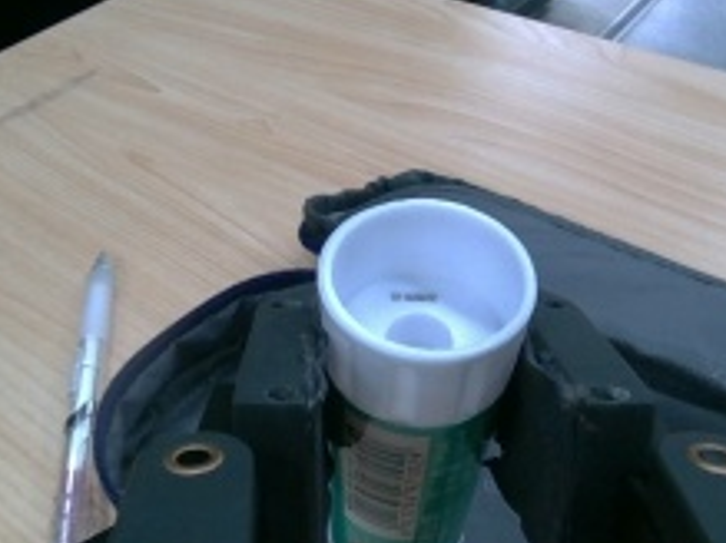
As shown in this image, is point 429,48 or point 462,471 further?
point 429,48

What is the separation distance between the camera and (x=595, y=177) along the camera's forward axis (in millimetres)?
351

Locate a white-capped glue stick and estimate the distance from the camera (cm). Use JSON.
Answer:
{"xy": [416, 402], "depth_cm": 8.4}

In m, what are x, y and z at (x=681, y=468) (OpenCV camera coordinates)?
(0.031, 0.019, 0.069)

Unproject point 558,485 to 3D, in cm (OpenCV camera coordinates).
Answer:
(2.1, 2.3, 7.8)

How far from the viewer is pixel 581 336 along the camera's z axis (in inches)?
3.59

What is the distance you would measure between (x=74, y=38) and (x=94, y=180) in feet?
0.544

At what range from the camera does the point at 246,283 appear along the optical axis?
249mm

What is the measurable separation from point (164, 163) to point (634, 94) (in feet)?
0.845

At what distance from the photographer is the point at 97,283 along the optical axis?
297mm

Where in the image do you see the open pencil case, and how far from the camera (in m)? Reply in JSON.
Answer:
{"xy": [711, 316], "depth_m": 0.242}

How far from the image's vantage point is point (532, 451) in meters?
0.085

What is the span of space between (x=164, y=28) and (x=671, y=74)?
0.319 metres

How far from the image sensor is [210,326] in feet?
0.788

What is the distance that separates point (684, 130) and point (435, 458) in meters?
0.339

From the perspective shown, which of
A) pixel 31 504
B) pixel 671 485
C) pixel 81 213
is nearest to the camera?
pixel 671 485

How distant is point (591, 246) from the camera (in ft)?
0.931

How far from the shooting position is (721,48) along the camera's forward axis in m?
1.711

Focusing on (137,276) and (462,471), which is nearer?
(462,471)
